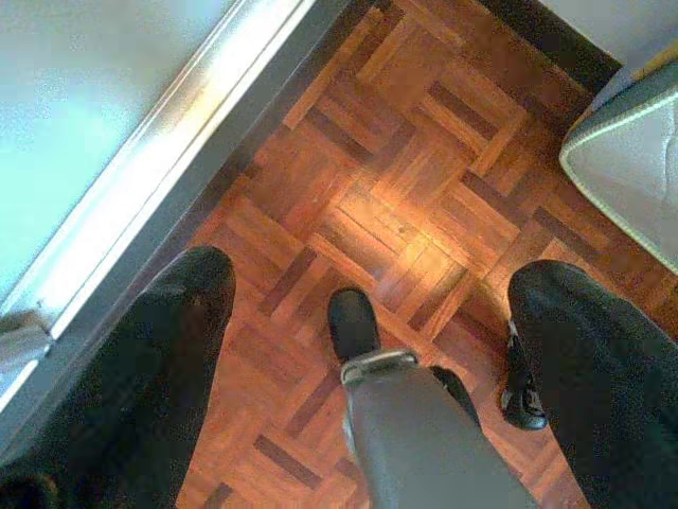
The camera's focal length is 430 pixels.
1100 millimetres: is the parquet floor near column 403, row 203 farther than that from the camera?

No.

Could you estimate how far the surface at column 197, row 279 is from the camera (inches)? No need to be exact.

3 inches, roughly.

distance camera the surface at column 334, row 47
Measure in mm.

I'd estimate 639 millimetres.

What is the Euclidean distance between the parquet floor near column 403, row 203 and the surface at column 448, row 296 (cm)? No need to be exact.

That's roughly 16 centimetres.

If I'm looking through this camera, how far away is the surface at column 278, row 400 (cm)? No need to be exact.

Around 64 centimetres.

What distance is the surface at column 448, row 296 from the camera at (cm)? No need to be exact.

Roughly 66 centimetres from the viewpoint.

